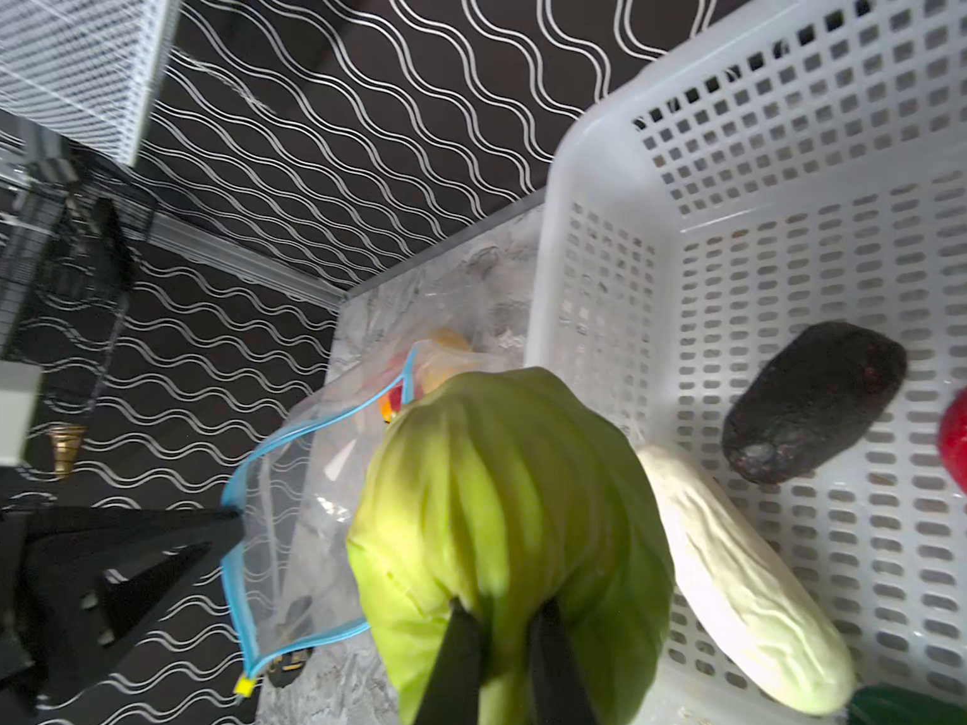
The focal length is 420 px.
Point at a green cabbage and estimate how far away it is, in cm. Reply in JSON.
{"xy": [508, 511], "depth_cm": 8.3}
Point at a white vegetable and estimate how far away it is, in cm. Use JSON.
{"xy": [761, 617], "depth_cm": 18.6}
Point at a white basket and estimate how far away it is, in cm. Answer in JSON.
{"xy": [871, 164], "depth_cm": 23.2}
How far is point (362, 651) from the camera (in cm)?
47.3
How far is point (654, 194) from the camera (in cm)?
29.0
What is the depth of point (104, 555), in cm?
18.4
